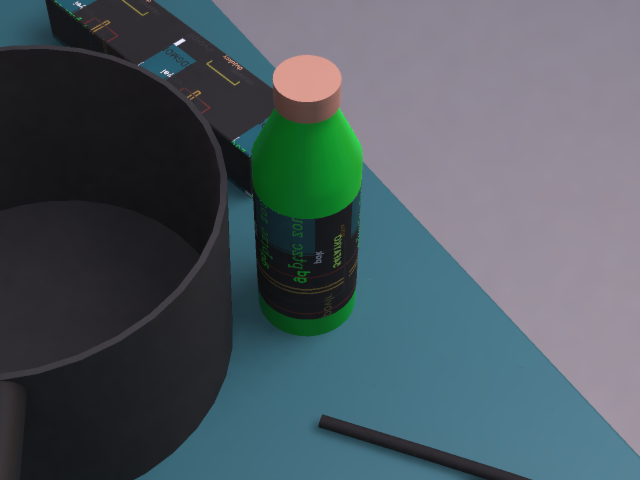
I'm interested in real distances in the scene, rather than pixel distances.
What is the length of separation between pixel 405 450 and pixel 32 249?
9.26 inches

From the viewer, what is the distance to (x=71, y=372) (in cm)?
48.3

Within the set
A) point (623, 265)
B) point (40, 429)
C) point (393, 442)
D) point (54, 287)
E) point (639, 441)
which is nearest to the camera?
point (40, 429)

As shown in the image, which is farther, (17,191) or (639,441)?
(639,441)

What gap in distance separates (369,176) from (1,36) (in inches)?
10.43

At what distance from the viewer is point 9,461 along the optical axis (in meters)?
0.447

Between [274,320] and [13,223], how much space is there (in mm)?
162

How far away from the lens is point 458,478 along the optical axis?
57.6 cm

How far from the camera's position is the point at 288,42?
2146mm

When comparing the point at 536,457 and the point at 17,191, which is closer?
the point at 536,457

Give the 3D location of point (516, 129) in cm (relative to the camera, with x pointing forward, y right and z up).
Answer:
(201.1, 33.0, 18.6)

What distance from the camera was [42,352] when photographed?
615mm

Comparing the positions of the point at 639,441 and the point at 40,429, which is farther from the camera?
the point at 639,441

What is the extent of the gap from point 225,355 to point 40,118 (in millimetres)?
162

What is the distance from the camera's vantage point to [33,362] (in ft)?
2.005

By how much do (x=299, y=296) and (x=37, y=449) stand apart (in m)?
0.152

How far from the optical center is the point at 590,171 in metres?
1.951

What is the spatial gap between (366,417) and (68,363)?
17.6 cm

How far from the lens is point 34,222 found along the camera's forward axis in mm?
671

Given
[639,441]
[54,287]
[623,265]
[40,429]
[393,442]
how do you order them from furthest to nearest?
[623,265], [639,441], [54,287], [393,442], [40,429]

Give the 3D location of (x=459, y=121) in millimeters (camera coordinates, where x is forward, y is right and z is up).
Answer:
(2022, 236, 200)

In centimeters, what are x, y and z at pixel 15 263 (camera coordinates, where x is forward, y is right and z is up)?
(65.2, -16.6, -1.3)

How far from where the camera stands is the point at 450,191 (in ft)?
6.302
